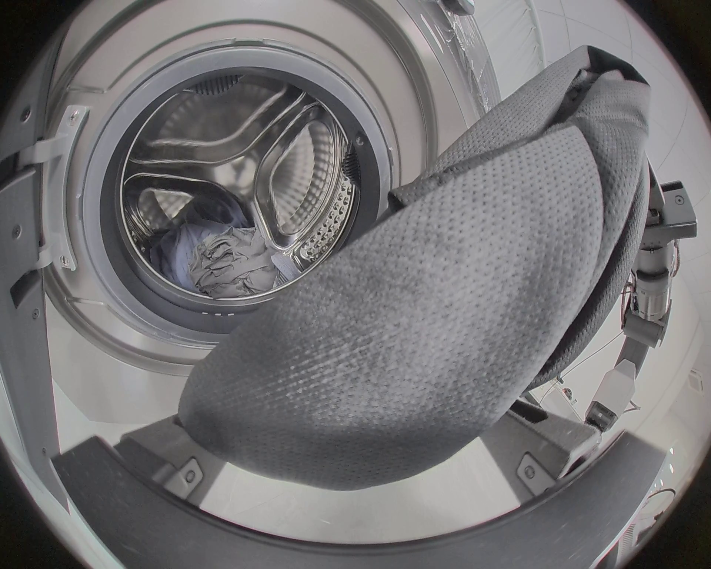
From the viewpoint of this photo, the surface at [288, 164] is 15.0 inches away.
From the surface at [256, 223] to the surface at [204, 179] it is 6.3 inches.
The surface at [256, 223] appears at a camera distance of 17.0 inches.
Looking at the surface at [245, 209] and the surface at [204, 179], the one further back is the surface at [245, 209].
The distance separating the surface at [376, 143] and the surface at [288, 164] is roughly 12.2 inches.
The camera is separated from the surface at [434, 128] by 7.0 inches.
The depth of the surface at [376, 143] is 6.4 inches.
